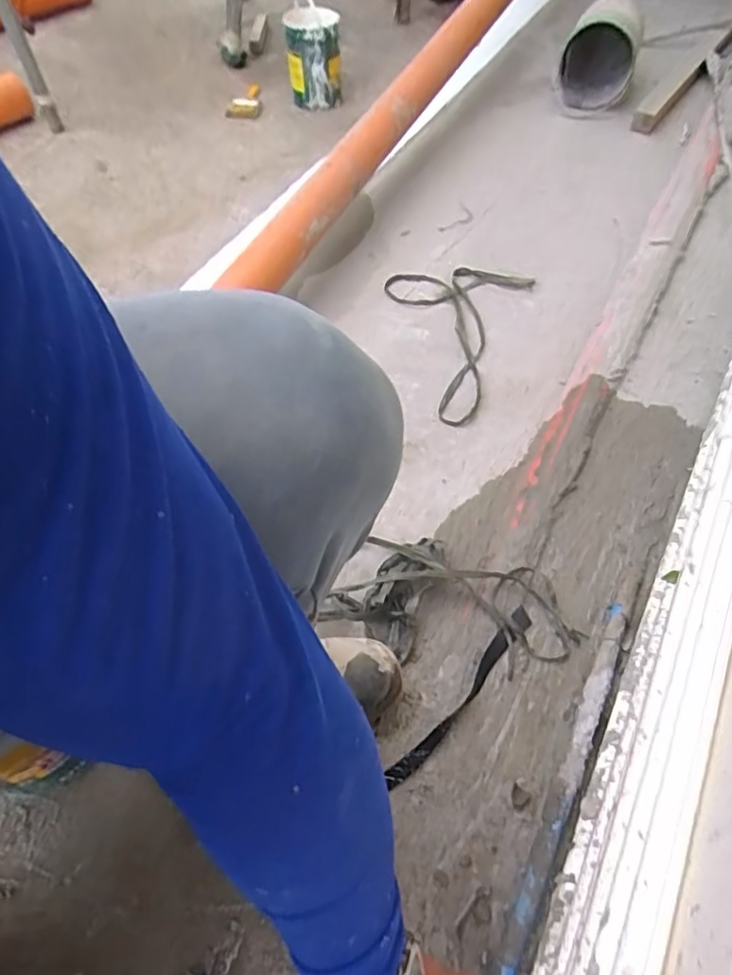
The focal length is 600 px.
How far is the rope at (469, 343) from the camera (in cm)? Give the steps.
Edge pixels: (459, 267), (459, 428)
Physical size ≈ 28.6 cm
Apparent size = 428 - 267 = 161 px
Distance from the camera = focal length * physical size / apparent size = 600 * 28.6 / 161 = 106.6 cm
